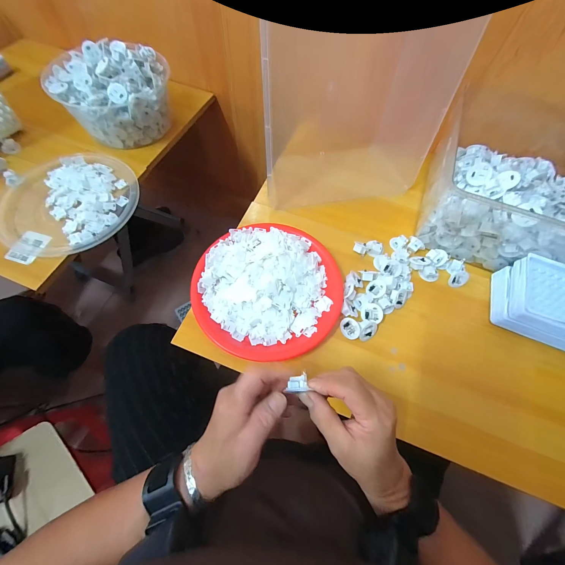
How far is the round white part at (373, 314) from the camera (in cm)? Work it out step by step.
Edges: (360, 314), (384, 314)
Physical span: about 3.6 cm
Span in the image = 384 - 360 = 24 px
Focal length: about 250 px
Depth = focal length * physical span / span in the image = 250 * 3.6 / 24 = 37.5 cm
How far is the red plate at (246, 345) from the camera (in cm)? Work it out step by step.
Edges: (190, 292), (344, 292)
Physical span: about 24.2 cm
Span in the image = 344 - 190 = 154 px
Depth = focal length * physical span / span in the image = 250 * 24.2 / 154 = 39.3 cm
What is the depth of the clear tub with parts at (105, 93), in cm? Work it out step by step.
Edges: (41, 85), (168, 85)
Physical span: about 26.2 cm
Span in the image = 168 - 41 = 127 px
Depth = focal length * physical span / span in the image = 250 * 26.2 / 127 = 51.6 cm
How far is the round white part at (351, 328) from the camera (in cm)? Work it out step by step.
Edges: (350, 317), (350, 340)
Physical span: about 3.4 cm
Span in the image = 340 - 317 = 23 px
Depth = focal length * physical span / span in the image = 250 * 3.4 / 23 = 37.0 cm
